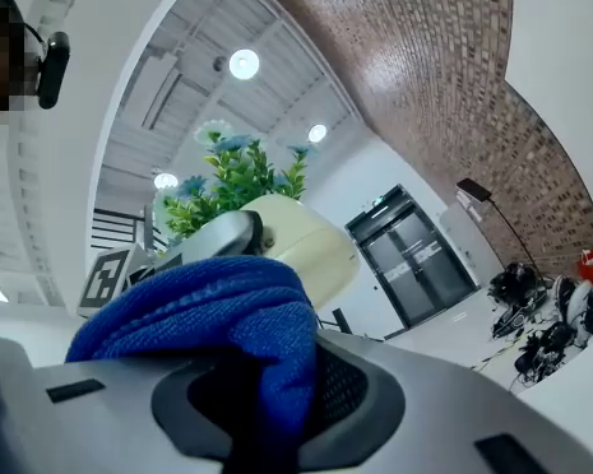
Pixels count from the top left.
The z-distance from the camera to pixel (240, 66) is 2.62 metres.
From the lens, pixel (320, 133) is about 4.83 metres away.
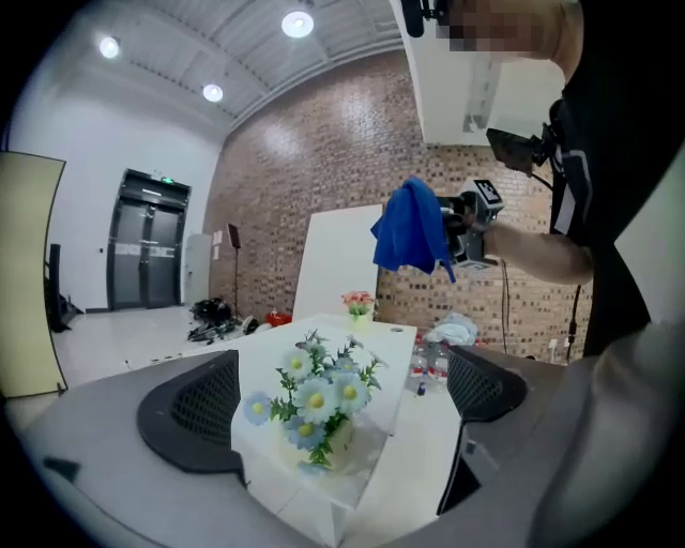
The z-distance from the camera to pixel (201, 204) is 3.52 metres.
From the lens, pixel (302, 206) is about 2.14 metres away.
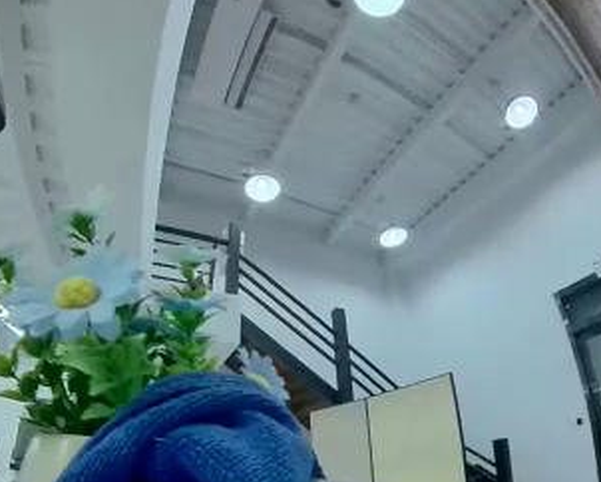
The z-distance from the camera to pixel (194, 222) is 5.91 metres.
From the lens, pixel (448, 78) is about 4.65 metres away.
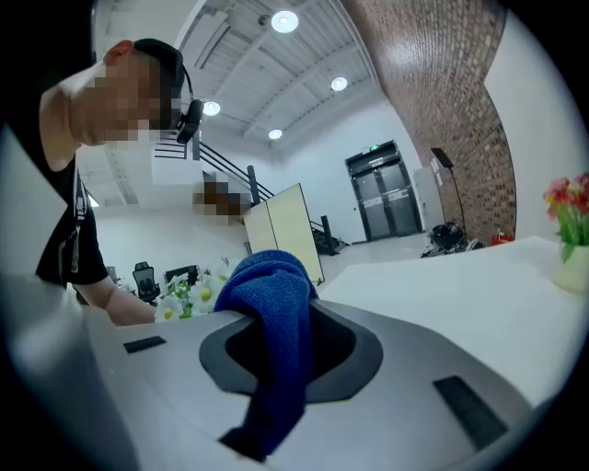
The z-distance from the camera to pixel (234, 212) is 4.43 metres.
From the lens, pixel (410, 214) is about 3.84 metres away.
